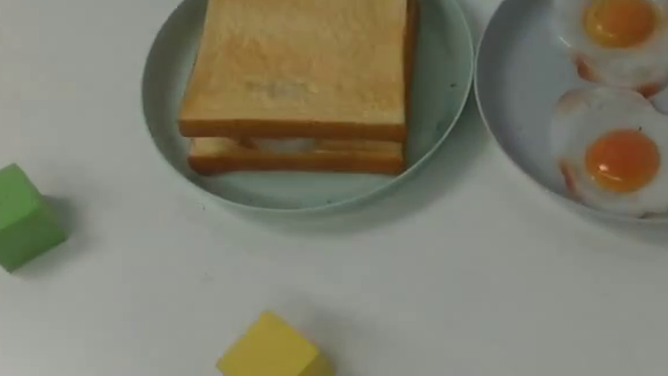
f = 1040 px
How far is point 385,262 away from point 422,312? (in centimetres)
3
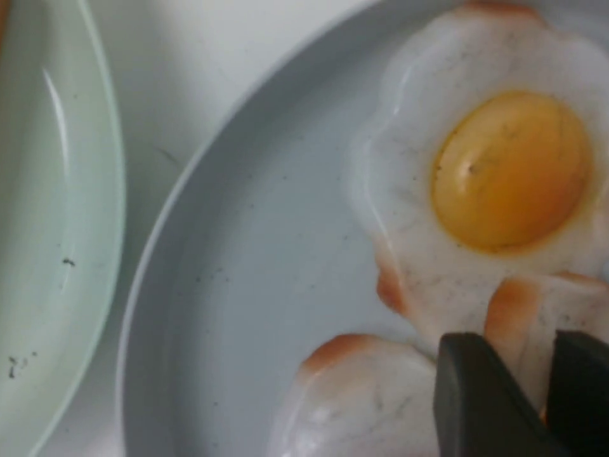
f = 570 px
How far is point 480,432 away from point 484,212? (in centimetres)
7
